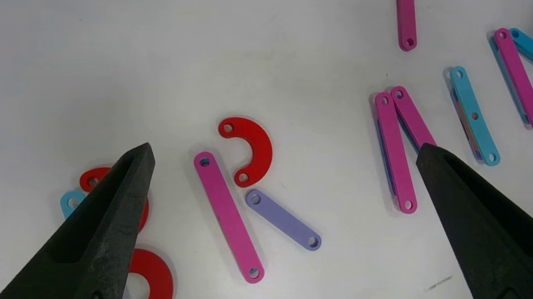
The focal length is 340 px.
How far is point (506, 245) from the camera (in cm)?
7.9
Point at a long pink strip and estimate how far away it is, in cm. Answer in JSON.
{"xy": [385, 111], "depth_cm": 35.9}
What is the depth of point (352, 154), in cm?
35.7
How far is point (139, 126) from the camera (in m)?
0.32
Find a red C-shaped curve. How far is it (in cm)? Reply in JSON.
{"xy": [149, 265], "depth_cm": 30.2}
